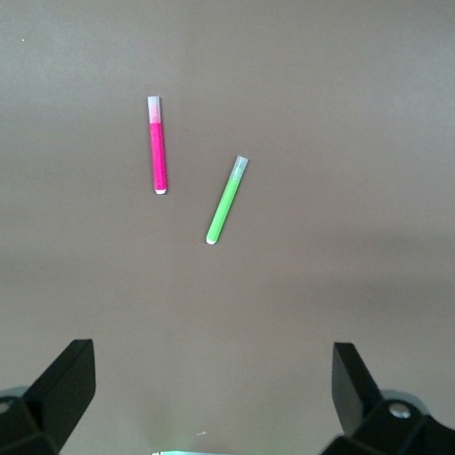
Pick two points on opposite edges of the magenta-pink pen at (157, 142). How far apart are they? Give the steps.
Real size ≈ 13.4 cm
Edges: (154, 96), (161, 194)
Size in pixels = √((161 − 154)² + (194 − 96)²) = 98 px
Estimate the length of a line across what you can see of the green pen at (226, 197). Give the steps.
Real size ≈ 13.2 cm
Edges: (209, 243), (243, 157)
Size in pixels = √((243 − 209)² + (243 − 157)²) = 92 px
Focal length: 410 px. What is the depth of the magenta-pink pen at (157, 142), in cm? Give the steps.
Depth = focal length × real size / size in pixels = 410 × 13.4 / 98 = 56.1 cm
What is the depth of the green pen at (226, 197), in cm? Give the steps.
Depth = focal length × real size / size in pixels = 410 × 13.2 / 92 = 58.8 cm
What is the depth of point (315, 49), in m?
0.546
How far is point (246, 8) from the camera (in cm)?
53.5
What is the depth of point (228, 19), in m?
0.536
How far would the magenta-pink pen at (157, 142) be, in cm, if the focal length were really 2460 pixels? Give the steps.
Depth = focal length × real size / size in pixels = 2460 × 13.4 / 98 = 336.4 cm
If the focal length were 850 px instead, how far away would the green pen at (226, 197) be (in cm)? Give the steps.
Depth = focal length × real size / size in pixels = 850 × 13.2 / 92 = 122.0 cm
